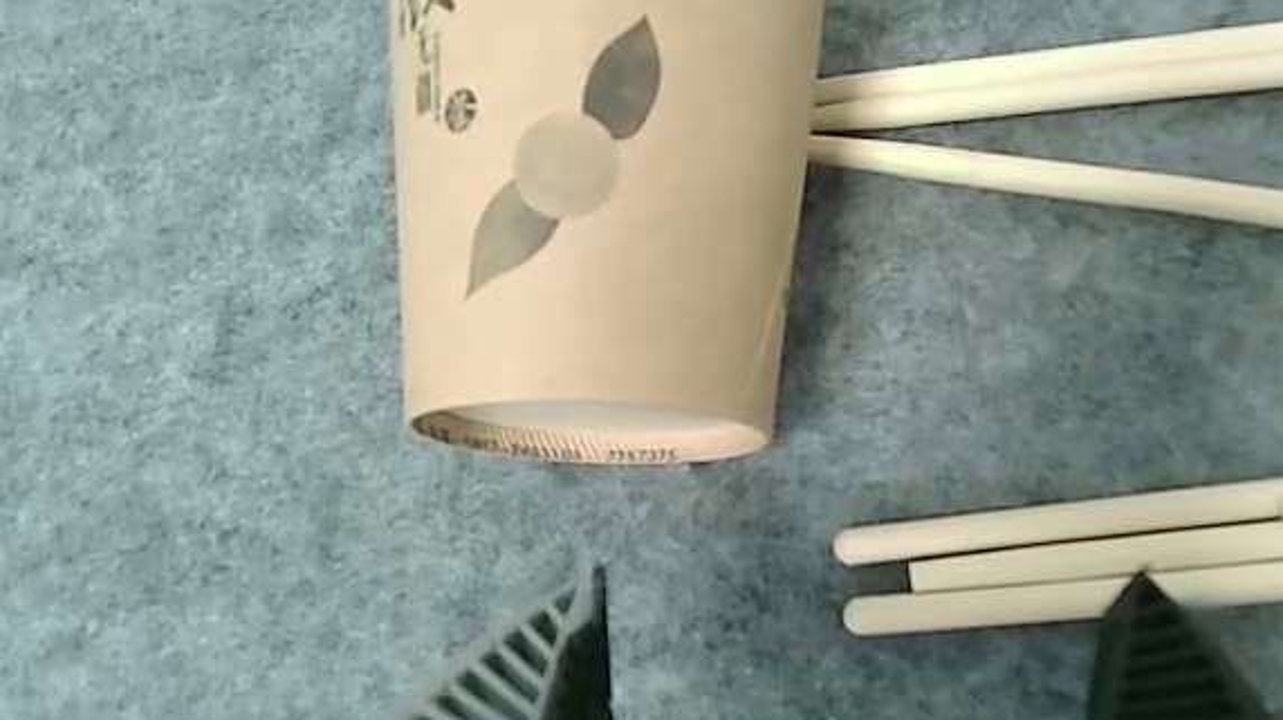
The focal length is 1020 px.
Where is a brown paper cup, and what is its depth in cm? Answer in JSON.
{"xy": [606, 45], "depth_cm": 11.8}
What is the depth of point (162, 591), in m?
0.165
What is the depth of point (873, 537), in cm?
14.2
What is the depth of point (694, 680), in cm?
14.5
